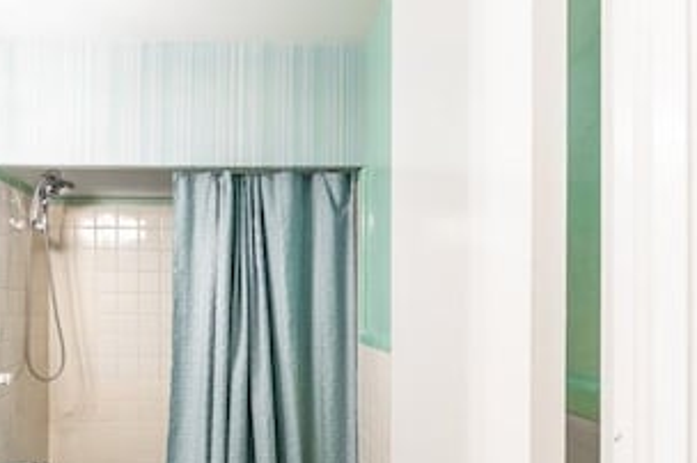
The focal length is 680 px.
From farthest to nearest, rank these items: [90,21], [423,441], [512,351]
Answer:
[90,21] → [423,441] → [512,351]

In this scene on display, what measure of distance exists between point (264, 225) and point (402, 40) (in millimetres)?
1751

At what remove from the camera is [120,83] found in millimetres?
2698

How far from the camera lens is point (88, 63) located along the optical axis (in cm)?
269

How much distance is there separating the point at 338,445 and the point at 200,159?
130cm

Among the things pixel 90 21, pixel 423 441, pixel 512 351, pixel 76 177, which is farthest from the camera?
pixel 76 177

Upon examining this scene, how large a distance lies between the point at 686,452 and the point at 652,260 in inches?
5.8

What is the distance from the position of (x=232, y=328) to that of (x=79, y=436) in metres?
1.16

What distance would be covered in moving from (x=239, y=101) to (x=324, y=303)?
2.91 ft

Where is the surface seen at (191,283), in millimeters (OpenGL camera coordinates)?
(-670, -223, -2830)

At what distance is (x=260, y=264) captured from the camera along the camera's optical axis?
2.84 metres

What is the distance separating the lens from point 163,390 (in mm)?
3358

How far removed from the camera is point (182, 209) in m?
2.83

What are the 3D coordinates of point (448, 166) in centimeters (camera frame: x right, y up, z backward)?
(13, 8, -95)

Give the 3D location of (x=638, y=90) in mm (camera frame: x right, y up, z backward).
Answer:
(232, 111, -598)

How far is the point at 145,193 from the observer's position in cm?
343

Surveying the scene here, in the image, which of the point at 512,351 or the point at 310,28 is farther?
the point at 310,28

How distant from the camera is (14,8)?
2365 mm

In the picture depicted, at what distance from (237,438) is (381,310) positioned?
34.8 inches

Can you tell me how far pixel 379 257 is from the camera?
7.89ft

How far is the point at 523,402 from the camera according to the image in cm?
65

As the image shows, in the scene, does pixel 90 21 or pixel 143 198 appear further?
pixel 143 198

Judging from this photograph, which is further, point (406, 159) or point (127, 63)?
point (127, 63)
